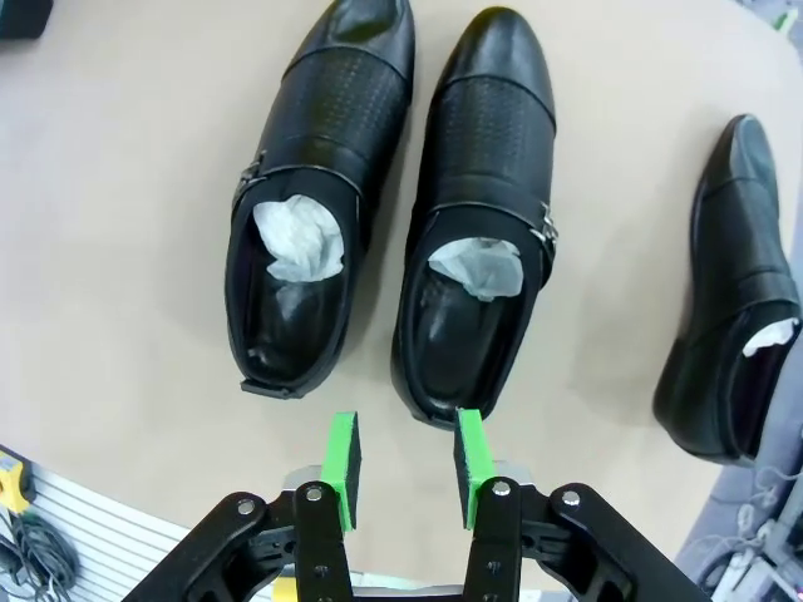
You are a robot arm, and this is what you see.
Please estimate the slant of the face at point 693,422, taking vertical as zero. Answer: Around 5 deg
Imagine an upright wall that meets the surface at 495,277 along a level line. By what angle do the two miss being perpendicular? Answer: Around 49 deg
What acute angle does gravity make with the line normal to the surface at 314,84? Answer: Around 28 deg
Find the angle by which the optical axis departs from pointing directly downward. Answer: Around 9 deg
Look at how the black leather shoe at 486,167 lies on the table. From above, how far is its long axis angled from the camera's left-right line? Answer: Around 79 deg
